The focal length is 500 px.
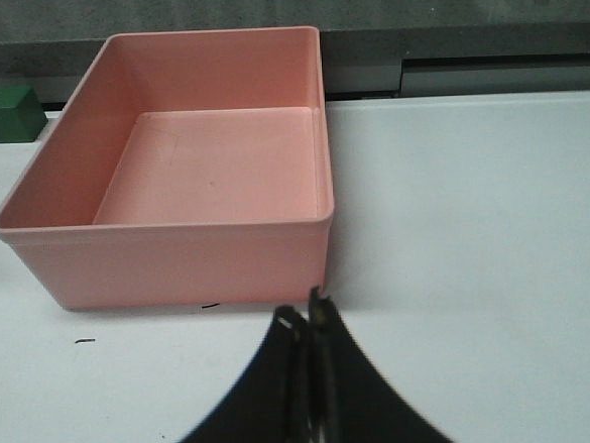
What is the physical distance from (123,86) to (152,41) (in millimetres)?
63

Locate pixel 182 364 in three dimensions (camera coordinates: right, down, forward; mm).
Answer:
(-84, 107, 376)

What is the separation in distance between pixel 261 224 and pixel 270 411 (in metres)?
0.267

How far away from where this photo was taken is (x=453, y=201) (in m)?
0.493

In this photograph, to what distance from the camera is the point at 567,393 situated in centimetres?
34.9

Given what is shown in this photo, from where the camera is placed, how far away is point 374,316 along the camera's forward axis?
400 mm

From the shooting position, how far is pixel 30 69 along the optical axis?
0.604m

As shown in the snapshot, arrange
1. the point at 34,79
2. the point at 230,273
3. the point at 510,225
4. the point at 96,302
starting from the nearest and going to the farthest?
1. the point at 230,273
2. the point at 96,302
3. the point at 510,225
4. the point at 34,79

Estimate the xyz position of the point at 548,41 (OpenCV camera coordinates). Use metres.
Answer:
(0.296, -0.210, 0.579)

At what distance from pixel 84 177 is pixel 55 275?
0.129 meters

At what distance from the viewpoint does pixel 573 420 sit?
33.6 cm

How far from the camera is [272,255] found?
1.192ft

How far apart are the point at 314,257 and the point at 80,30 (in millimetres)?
423

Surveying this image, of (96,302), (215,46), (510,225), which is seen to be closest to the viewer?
(96,302)

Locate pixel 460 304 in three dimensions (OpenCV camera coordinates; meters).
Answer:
(0.134, 0.067, 0.405)

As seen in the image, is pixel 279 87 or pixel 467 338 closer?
pixel 467 338

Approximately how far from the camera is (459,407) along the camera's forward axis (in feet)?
1.134

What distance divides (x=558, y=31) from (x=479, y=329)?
38.7cm

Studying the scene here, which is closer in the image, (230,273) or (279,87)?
(230,273)

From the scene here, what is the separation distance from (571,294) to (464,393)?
0.442ft

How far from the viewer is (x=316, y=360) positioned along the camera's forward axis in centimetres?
9.2

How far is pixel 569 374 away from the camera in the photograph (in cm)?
35.9

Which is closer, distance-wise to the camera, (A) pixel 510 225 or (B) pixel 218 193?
(A) pixel 510 225
